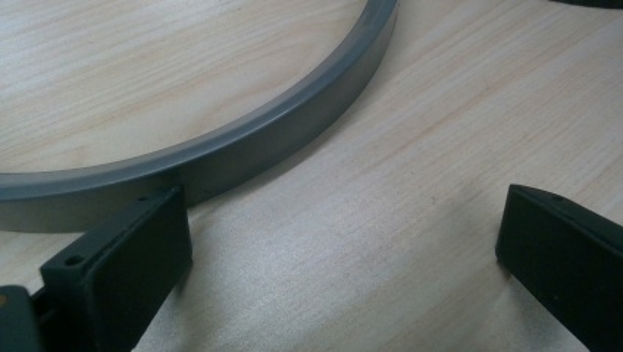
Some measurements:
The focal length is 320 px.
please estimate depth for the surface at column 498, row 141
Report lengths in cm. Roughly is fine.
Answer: Roughly 12 centimetres.
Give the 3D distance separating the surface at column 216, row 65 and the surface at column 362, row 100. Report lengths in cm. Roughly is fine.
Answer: Roughly 6 centimetres.
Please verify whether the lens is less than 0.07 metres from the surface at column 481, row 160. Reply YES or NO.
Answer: NO.
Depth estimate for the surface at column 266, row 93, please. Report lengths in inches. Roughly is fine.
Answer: Roughly 5 inches.
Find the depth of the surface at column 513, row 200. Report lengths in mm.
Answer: Roughly 80 millimetres.
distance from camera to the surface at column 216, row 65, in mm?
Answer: Roughly 133 millimetres.
